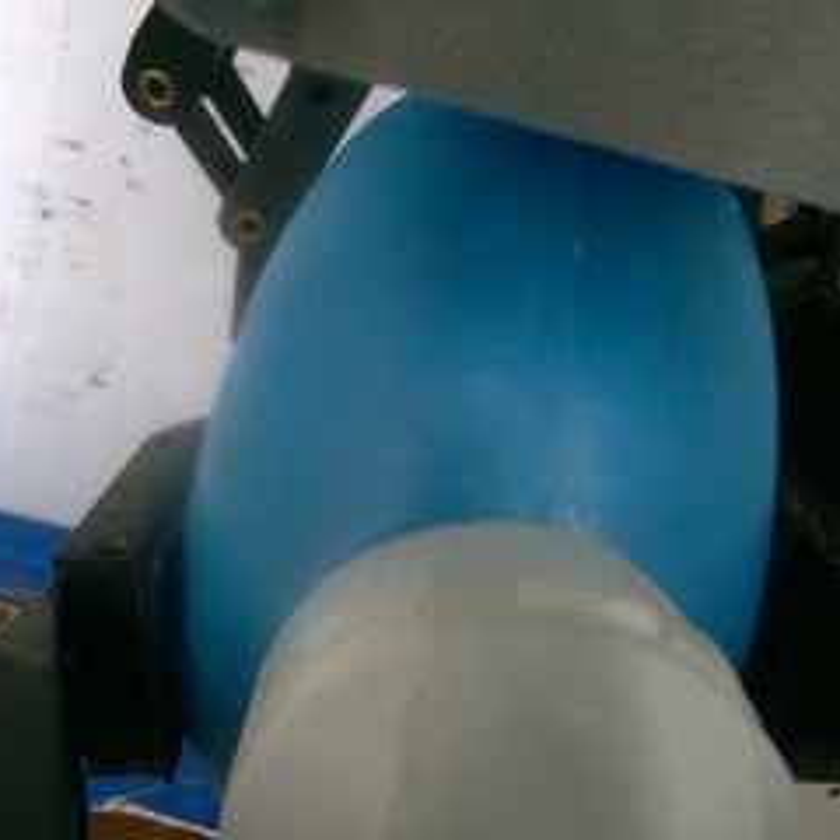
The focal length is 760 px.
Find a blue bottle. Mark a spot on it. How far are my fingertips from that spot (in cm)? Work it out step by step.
Where the fingertips would meet: at (433, 464), depth ≈ 11.2 cm
Blue bottle: at (502, 365), depth ≈ 6.9 cm
Forward = object depth − fingertip depth = 6.9 − 11.2 = -4.3 cm
Right of the fingertips ≈ 0.2 cm
Down from the fingertips ≈ -1.2 cm
Total distance = √(forward² + right² + down²) = √((-4.3)² + 0.2² + (-1.2)²) = 4.5 cm
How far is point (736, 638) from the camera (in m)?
0.076
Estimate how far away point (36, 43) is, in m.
0.313
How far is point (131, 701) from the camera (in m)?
0.076
